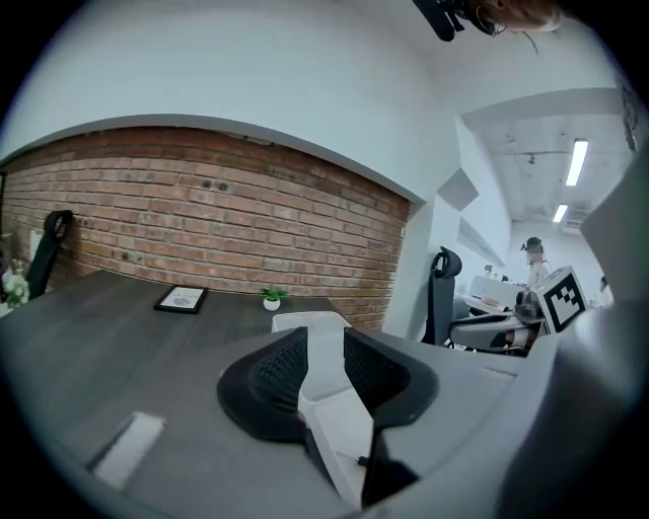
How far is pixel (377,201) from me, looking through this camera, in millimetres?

The depth is 825 millimetres.

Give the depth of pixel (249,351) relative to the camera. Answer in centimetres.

About 7.1 centimetres from the camera.

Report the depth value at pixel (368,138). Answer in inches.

Looks like 23.0 inches.

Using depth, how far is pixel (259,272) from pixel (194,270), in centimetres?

Straight line: 28.2 centimetres.

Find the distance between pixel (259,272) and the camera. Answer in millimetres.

It's about 636 millimetres away.

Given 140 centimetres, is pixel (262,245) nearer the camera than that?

Yes.

